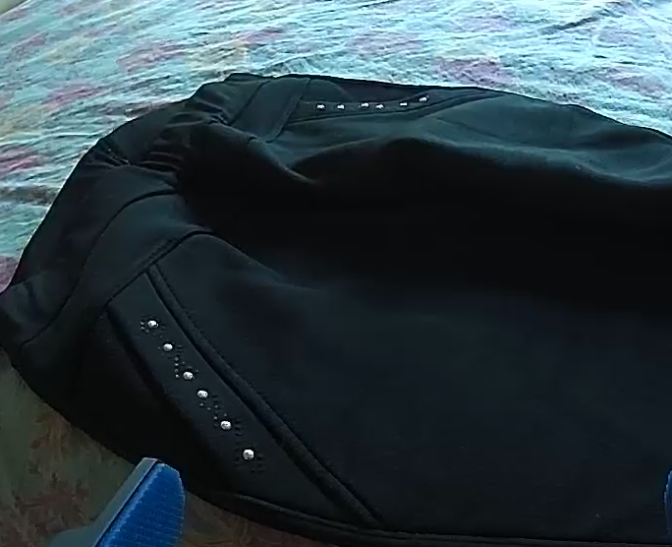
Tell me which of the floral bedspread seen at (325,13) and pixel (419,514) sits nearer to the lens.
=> pixel (419,514)
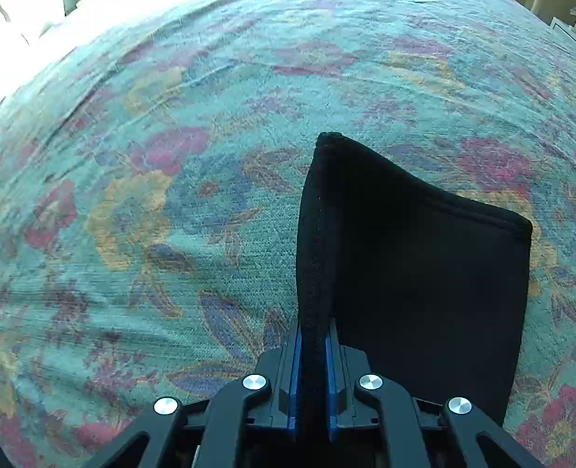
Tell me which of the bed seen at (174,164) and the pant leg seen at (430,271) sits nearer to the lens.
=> pant leg
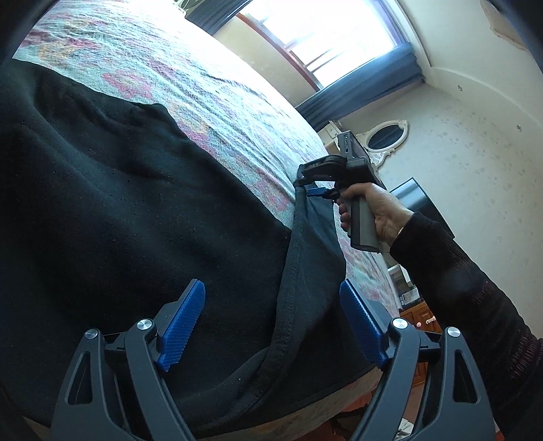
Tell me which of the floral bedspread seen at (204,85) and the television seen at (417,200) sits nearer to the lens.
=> floral bedspread
